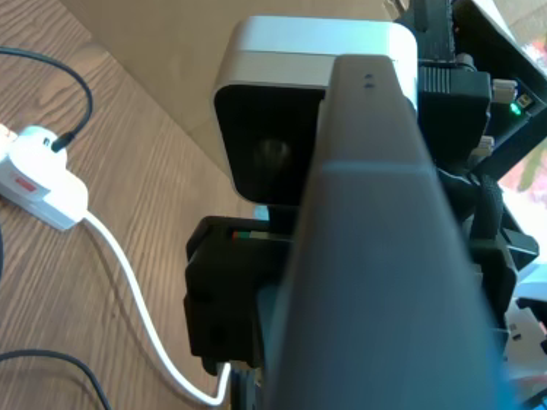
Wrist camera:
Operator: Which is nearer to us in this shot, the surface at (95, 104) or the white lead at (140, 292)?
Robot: The white lead at (140, 292) is nearer the lens.
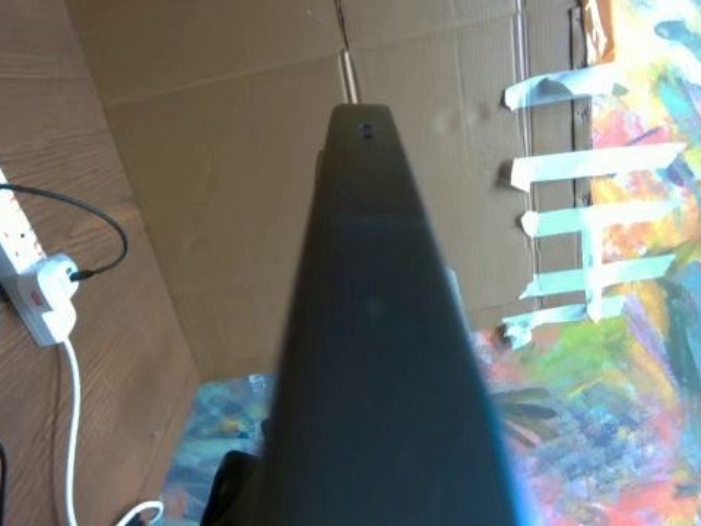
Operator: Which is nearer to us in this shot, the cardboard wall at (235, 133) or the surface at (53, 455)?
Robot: The surface at (53, 455) is nearer the lens.
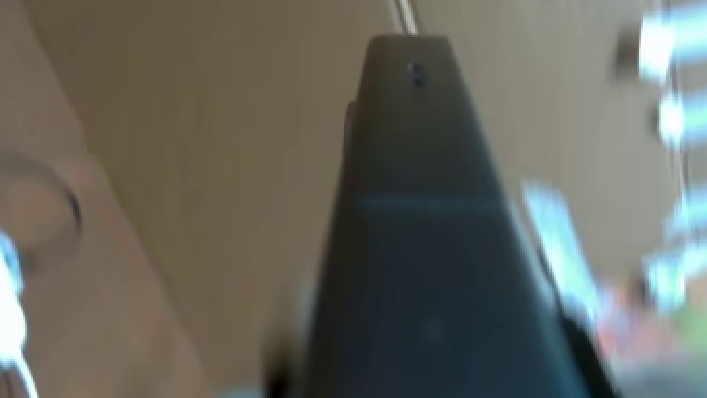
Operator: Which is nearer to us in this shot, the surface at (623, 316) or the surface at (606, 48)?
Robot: The surface at (606, 48) is nearer the lens.
